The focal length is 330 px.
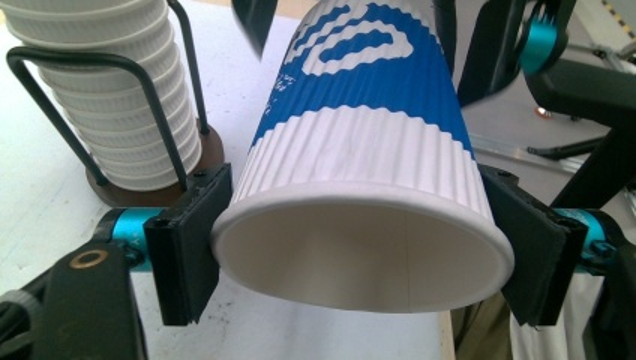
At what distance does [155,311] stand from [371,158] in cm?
20.7

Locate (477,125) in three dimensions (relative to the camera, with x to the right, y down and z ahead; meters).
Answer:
(0.655, -0.224, 1.331)

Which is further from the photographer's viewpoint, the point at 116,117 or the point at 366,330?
the point at 366,330

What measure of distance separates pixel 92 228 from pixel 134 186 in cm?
4.3

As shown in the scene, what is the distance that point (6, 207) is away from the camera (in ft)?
0.801

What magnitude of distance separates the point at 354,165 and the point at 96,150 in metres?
0.224

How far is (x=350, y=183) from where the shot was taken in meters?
0.061

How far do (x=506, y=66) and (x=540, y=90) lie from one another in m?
0.284

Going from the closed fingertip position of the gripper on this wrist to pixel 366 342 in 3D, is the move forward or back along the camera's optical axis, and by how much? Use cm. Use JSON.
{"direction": "forward", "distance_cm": 9.9}

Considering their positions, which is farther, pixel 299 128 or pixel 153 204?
pixel 153 204

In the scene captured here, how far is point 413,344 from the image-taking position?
0.706ft

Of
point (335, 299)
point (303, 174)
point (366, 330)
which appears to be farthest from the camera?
point (366, 330)

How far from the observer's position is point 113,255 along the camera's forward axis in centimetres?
6.2

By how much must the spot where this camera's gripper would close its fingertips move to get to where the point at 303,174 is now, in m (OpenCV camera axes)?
(-0.012, -0.008, -0.049)

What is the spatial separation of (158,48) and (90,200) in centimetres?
14.4

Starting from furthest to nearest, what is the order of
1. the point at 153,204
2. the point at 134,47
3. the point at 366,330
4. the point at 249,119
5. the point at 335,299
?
the point at 249,119
the point at 153,204
the point at 366,330
the point at 134,47
the point at 335,299

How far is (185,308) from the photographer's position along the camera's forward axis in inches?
2.95

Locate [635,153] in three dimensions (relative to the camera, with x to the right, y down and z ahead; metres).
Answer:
(0.341, -0.028, 0.348)

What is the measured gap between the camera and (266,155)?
0.247 feet

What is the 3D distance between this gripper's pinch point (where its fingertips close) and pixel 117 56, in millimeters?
142

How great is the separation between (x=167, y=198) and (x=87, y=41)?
4.87 inches

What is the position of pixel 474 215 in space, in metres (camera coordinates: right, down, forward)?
(0.031, 0.007, 0.065)

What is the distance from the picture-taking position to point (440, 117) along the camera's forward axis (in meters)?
0.077

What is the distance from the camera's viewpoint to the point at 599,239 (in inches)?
2.87

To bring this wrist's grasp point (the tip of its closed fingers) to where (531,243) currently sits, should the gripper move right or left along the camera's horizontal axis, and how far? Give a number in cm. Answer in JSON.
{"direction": "right", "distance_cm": 3.9}

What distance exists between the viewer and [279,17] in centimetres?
47.4

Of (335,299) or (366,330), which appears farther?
(366,330)
